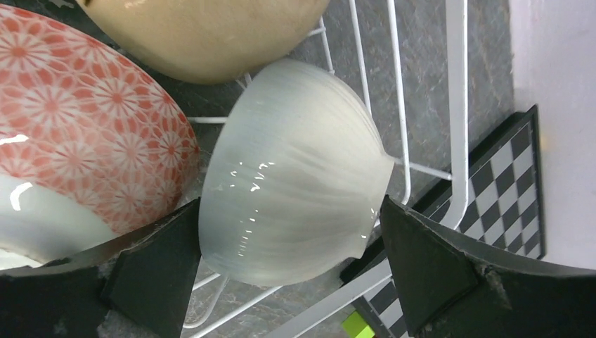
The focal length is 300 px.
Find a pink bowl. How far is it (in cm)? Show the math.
Pixel: (98, 141)
Edge pixels: (49, 187), (117, 53)
Span in pixels = √((117 - 49)² + (187 - 53)²) = 150 px
Actual span ≈ 4.8 cm
Distance = focal length · actual span / span in pixels = 300 · 4.8 / 150 = 9.6 cm
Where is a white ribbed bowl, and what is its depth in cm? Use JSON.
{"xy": [301, 165], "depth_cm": 11.3}
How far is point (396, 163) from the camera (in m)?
0.311
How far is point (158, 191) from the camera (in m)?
0.113
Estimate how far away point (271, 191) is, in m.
0.111
